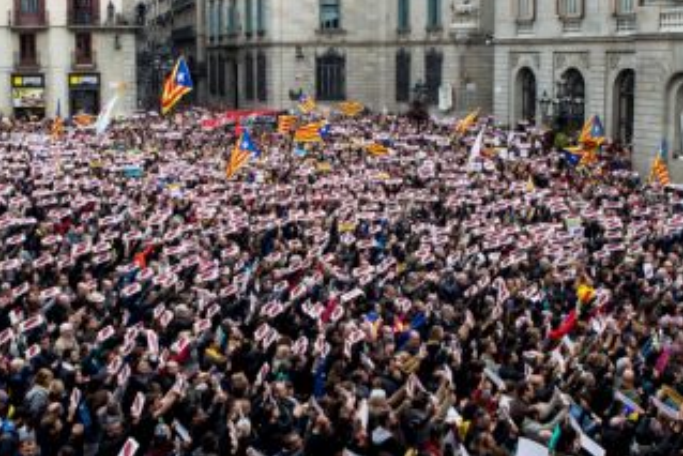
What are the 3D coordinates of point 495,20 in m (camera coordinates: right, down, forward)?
(7.11, -9.58, 48.72)

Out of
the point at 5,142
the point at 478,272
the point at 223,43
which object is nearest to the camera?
the point at 478,272

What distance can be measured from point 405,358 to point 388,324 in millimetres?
2051

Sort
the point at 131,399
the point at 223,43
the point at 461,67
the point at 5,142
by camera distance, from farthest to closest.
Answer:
the point at 223,43 → the point at 461,67 → the point at 5,142 → the point at 131,399

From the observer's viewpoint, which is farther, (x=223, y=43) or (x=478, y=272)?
(x=223, y=43)

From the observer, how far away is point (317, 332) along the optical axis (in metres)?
15.3

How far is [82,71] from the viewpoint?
59351 millimetres

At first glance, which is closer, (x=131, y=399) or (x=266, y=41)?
(x=131, y=399)

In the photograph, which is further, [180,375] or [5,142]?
[5,142]

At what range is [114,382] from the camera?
12508mm

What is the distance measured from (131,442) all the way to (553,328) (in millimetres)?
7781

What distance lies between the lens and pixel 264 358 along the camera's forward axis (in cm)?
1411

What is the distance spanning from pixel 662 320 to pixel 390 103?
47.7 meters

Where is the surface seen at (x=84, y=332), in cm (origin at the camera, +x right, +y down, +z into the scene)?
(-354, 144, 1461)

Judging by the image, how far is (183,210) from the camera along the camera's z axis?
2370cm

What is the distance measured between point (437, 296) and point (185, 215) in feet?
26.2

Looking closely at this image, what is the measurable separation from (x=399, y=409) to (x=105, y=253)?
8.89 m

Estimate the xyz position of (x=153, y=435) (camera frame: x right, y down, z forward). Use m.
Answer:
(-1.99, 2.19, 11.26)

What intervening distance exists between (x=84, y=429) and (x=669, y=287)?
10.8m

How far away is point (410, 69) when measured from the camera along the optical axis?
60.3 m

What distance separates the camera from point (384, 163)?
31.9 metres

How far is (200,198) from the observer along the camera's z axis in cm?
2475
